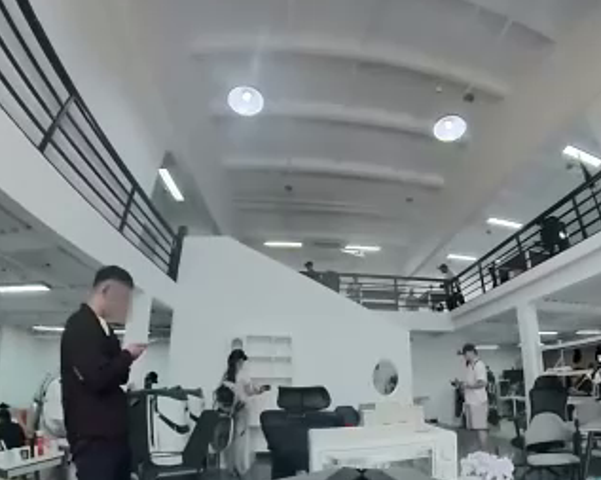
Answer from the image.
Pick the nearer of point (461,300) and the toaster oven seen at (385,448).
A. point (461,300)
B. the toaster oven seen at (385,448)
B.
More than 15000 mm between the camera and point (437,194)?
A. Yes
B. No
B.
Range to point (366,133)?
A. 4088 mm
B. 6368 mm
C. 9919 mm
B.
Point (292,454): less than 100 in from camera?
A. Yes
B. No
A.
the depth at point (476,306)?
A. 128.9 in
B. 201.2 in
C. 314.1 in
B.
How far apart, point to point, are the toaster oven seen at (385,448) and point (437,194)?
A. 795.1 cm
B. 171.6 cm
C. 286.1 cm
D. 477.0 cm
A.
